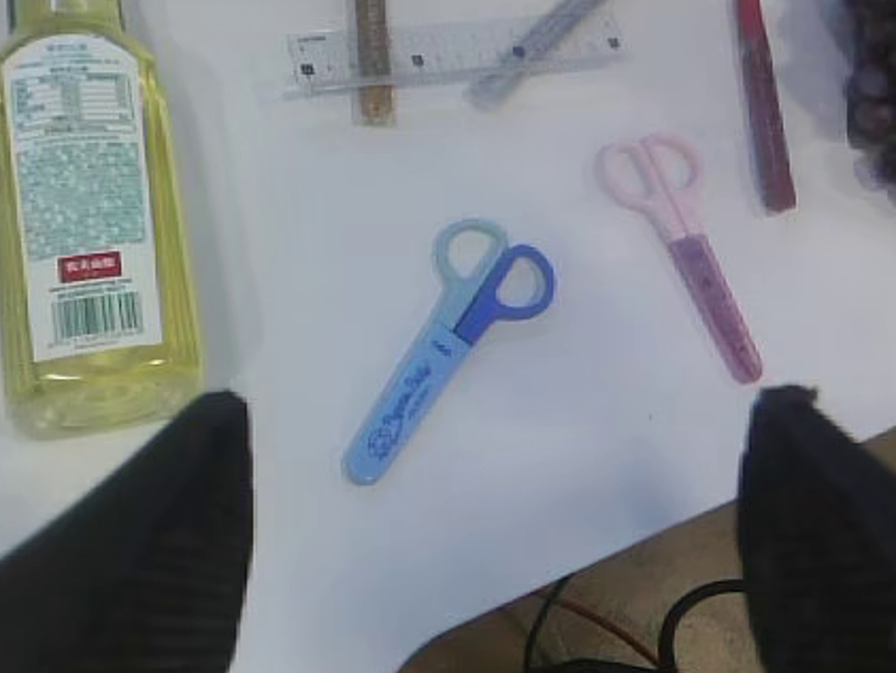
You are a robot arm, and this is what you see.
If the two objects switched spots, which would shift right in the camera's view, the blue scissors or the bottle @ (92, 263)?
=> the bottle
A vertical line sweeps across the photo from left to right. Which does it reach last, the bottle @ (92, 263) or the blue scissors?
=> the blue scissors
